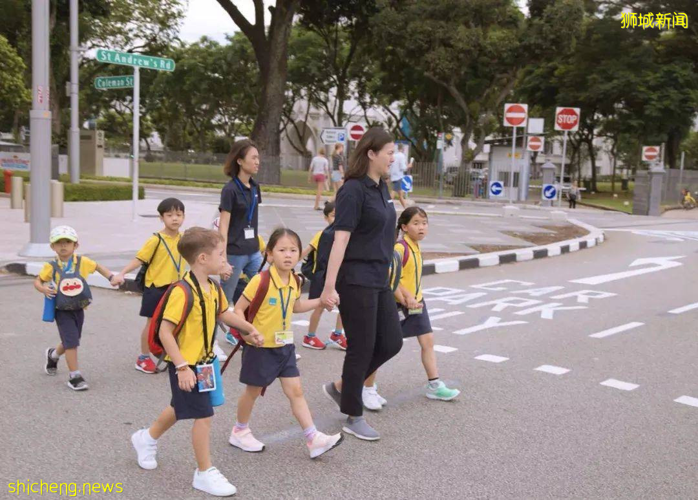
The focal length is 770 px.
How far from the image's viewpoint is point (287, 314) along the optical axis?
13.5 ft

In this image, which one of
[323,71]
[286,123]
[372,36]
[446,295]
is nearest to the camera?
[446,295]

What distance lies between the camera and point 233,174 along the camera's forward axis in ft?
19.4

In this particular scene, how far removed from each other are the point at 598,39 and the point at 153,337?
40.2 meters

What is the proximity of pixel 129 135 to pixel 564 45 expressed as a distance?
130 feet

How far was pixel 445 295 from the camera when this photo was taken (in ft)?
30.5

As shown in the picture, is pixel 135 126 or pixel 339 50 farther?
pixel 339 50

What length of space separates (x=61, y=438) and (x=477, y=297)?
5.89 meters

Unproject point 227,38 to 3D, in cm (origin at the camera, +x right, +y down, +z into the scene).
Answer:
(-723, -1260, 4619)

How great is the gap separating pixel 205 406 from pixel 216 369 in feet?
0.60

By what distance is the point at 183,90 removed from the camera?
48875 mm

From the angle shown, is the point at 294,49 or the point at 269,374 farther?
the point at 294,49

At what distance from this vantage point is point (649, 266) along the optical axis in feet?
40.8

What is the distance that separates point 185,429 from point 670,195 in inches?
1298

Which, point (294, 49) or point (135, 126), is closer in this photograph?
point (135, 126)

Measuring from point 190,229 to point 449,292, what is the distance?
6.19 m

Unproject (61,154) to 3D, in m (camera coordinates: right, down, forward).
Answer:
(-12.31, -4.09, 33.12)

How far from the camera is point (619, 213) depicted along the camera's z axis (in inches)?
1158

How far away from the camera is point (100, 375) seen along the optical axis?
553cm

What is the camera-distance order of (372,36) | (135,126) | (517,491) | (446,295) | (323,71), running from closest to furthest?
(517,491) → (446,295) → (135,126) → (372,36) → (323,71)

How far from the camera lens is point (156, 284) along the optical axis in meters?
5.55

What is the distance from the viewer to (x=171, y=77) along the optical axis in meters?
49.0

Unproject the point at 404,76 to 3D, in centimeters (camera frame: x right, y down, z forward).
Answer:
(288, -896, 3991)
